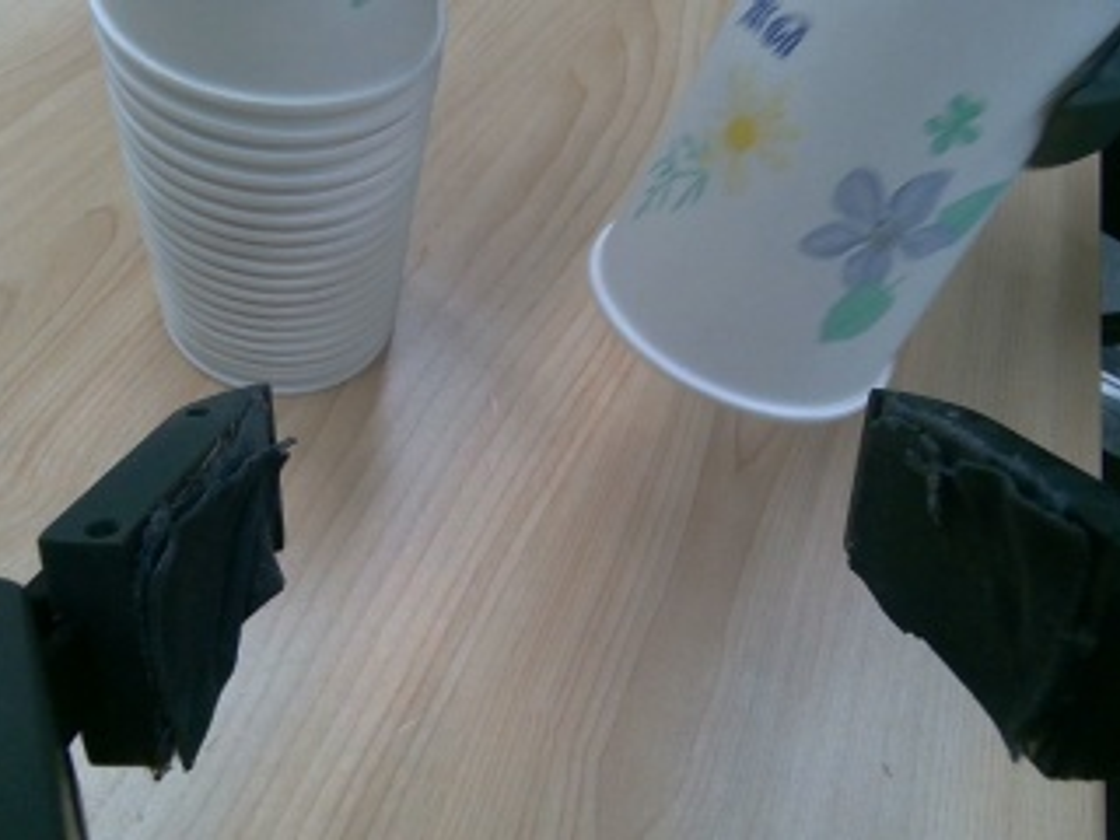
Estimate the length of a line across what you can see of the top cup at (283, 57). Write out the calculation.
Actual size ≈ 6.0 cm
Edges: (127, 57), (435, 57)
Size in pixels = 435 - 127 = 308 px
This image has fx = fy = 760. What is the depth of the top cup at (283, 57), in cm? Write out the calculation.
Depth = focal length · actual size / size in pixels = 760 · 6.0 / 308 = 14.8 cm
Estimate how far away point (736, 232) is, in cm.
13.6
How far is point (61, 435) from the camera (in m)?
0.206
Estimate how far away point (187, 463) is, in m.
0.080
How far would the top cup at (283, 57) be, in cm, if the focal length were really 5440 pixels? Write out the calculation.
Depth = focal length · actual size / size in pixels = 5440 · 6.0 / 308 = 106.0 cm
